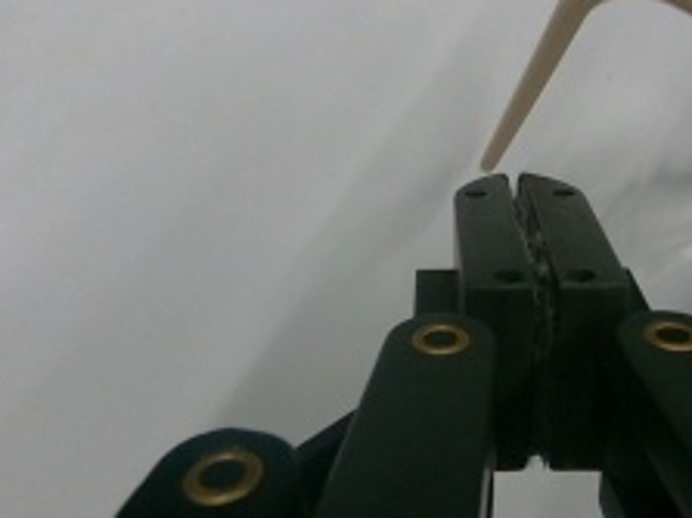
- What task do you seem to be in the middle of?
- Possibly reaching for a tan object
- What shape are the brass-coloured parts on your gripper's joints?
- Round rings
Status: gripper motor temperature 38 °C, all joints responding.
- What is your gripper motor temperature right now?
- My gripper motor temperature is 38 °C.
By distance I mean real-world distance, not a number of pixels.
- Now find how far pixel x=215, y=293 is from pixel x=54, y=200. Answer in a sentence.
- My estimate is 44 millimetres.
- Say which is nearer to the lens: pixel x=215, y=293 or the thin tan lever near x=569, y=23. Answer in a sentence.
- The nearer one is the thin tan lever near x=569, y=23.
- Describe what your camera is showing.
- A dark gripper with brass-coloured rings at its joints is seen over a plain whitish surface, with part of a thin tan object near its fingertips.
- Are the camera and pixel x=51, y=410 less than 62 millimetres apart?
- no
- At what distance from the camera does pixel x=26, y=327 appear? Tell me briefly.
- About 156 millimetres from the camera.
